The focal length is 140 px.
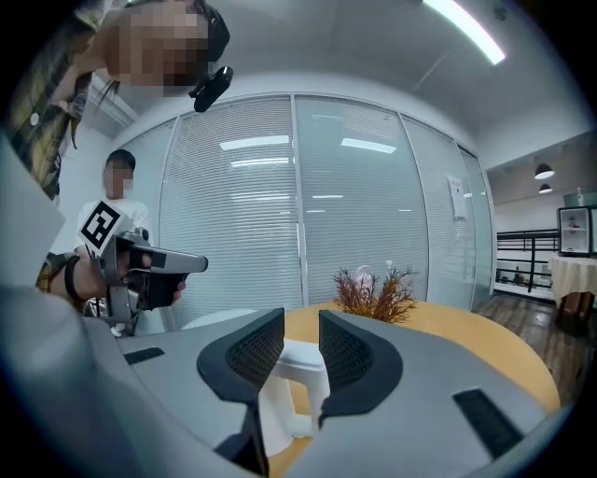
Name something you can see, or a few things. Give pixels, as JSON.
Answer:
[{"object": "white handle", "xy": [301, 365]}]

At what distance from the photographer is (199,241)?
825 millimetres

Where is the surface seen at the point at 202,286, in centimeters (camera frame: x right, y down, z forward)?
(-66.2, 33.0, 82.5)

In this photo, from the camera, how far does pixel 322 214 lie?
894 mm

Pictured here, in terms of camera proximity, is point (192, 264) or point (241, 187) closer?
point (192, 264)

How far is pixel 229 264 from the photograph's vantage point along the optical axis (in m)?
0.84

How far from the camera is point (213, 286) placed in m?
0.83

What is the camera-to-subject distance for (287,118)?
886 millimetres

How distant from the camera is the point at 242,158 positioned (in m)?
0.86

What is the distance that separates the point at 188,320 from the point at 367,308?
1.19 metres

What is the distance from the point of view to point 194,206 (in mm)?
822

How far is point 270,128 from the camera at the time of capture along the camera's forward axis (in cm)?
87.3

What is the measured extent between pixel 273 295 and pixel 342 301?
61.0cm

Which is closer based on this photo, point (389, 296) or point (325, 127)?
point (389, 296)

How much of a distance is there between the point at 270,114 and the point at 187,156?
712 mm

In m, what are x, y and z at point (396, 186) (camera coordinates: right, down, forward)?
(0.751, -0.400, 0.934)

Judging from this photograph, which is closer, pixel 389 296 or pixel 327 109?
pixel 389 296

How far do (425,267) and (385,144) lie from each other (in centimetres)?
108.3
